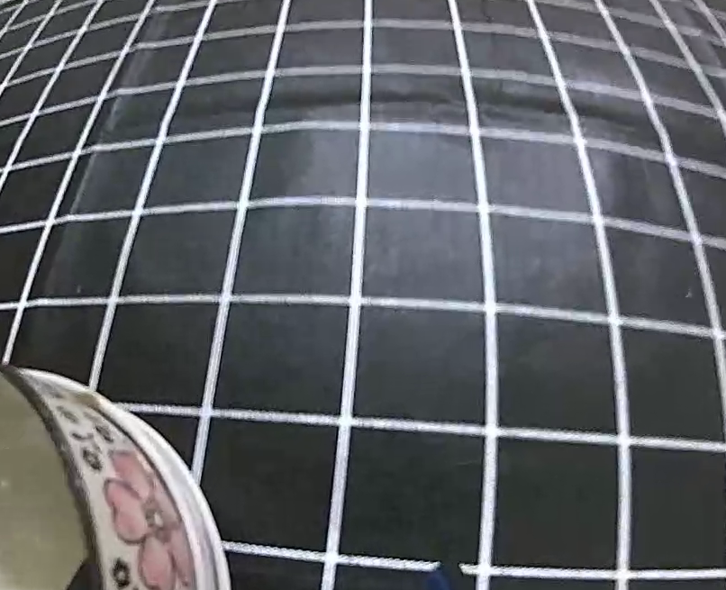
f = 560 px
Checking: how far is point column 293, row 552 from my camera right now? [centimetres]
15.6 centimetres.

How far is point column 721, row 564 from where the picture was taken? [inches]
5.7 inches.

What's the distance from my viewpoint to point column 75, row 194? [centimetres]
23.8 centimetres.

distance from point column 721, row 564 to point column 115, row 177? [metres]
0.297 metres.

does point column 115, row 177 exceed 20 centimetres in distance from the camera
Yep.

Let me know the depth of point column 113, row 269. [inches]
8.4 inches.

